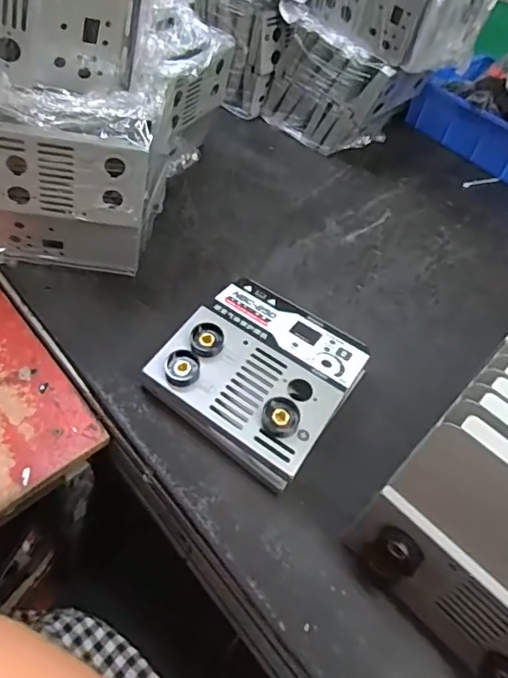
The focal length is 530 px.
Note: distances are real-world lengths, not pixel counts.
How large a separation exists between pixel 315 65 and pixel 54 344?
55.5 centimetres

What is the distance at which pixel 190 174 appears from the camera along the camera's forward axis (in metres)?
0.746

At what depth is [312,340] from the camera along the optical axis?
533 millimetres

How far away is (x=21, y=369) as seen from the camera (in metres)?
0.522

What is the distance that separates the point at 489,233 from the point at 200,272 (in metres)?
0.416

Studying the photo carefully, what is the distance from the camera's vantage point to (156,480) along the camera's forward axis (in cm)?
46.8

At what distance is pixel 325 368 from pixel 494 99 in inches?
22.01

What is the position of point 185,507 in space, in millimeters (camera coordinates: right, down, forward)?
(-58, 133, 455)

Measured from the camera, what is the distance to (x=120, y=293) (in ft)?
1.906

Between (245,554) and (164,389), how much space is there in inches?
5.64

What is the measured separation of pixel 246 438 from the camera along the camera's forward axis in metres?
0.457

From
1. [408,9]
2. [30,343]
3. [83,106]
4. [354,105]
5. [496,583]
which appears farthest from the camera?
[354,105]

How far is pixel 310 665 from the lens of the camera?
1.350 ft

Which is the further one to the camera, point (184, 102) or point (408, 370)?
point (184, 102)

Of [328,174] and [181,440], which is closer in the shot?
[181,440]

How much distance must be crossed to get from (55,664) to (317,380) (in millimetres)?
291

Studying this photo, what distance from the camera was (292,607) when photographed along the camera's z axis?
42.9 cm

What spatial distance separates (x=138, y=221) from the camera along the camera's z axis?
535 millimetres

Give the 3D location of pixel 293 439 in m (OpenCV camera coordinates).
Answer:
(0.030, 0.079, 0.457)

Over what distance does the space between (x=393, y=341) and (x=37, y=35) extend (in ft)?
1.520

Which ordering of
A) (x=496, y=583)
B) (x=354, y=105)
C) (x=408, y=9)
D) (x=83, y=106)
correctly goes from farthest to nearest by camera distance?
1. (x=354, y=105)
2. (x=408, y=9)
3. (x=83, y=106)
4. (x=496, y=583)

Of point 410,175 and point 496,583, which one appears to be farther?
point 410,175

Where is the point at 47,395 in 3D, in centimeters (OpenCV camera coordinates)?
(-20.2, 5.3, 51.5)
